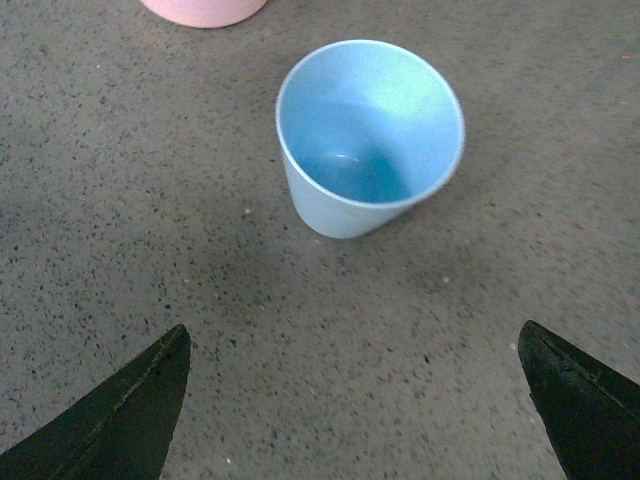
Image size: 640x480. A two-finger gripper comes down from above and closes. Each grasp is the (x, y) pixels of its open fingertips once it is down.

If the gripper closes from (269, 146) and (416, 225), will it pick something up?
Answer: Yes

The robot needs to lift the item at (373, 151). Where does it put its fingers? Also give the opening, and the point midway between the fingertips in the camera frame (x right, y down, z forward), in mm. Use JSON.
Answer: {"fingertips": [[268, 158], [414, 221]], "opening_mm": 90, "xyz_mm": [12, -31, 225]}

